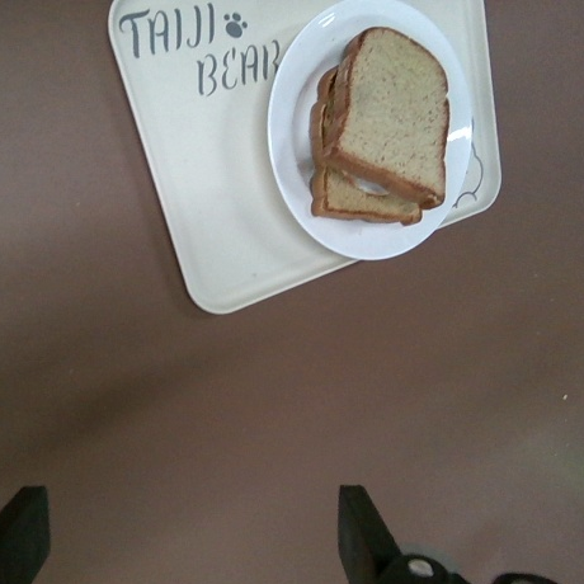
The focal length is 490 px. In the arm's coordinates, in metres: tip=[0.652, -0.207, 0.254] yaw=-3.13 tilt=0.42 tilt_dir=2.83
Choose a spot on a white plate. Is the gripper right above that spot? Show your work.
White plate: pixel (316, 50)
Going straight down, the gripper lands at: (87, 327)
Error right in the picture ≈ 0.202 m
Error up in the picture ≈ 0.220 m
Picture right, in the arm's axes = (cos(yaw), sin(yaw)) = (cos(-3.13), sin(-3.13)) = (-1.000, -0.012)
Picture up, in the arm's axes = (-sin(yaw), cos(yaw)) = (0.012, -1.000)
Move = error right · picture right + error up · picture up = 0.202 · (-1.000, -0.012) + 0.220 · (0.012, -1.000) = (-0.199, -0.222) m
New position = tip + move = (0.652, -0.207) + (-0.199, -0.222) = (0.453, -0.429) m
Length of the move = √((-0.199)² + (-0.222)²) = 0.298 m
Lined up (within 0.02 m)? 0.298 ≥ 0.02, so no
